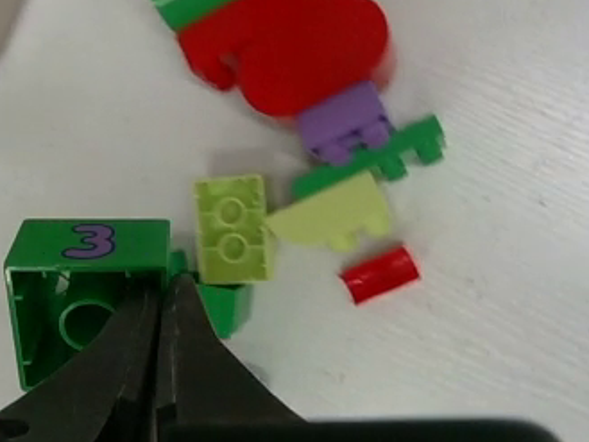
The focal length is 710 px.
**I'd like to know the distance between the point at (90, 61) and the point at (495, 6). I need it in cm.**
Approximately 18.7 centimeters

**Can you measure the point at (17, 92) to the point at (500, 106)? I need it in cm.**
Approximately 23.1 centimeters

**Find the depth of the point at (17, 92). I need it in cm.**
Approximately 34.7 centimeters

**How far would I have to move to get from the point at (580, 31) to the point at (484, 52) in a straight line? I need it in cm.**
Approximately 3.8 centimeters

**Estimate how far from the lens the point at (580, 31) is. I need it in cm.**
Approximately 30.4 centimeters

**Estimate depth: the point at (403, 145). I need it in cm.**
Approximately 28.7 centimeters

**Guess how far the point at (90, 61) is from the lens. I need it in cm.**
Approximately 33.9 centimeters

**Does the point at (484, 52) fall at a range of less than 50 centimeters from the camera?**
Yep

